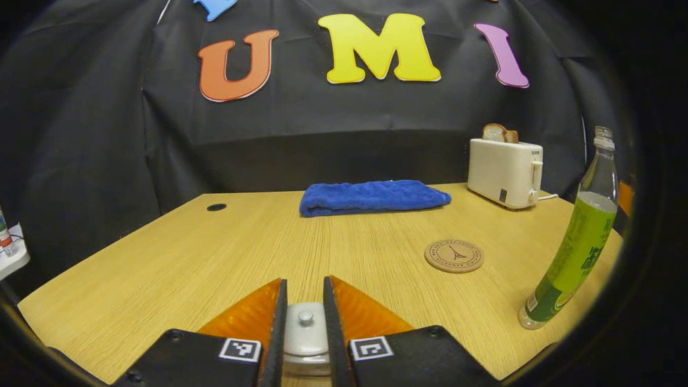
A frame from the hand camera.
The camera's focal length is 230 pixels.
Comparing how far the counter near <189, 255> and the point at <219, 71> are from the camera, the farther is the point at <219, 71>.
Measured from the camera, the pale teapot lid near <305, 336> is 8.5 centimetres away.
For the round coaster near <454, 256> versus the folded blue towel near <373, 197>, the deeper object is the folded blue towel.
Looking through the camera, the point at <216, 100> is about 55.9 centimetres away.
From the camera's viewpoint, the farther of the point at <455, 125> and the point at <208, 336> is the point at <455, 125>.
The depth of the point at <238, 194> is 62.3 centimetres.
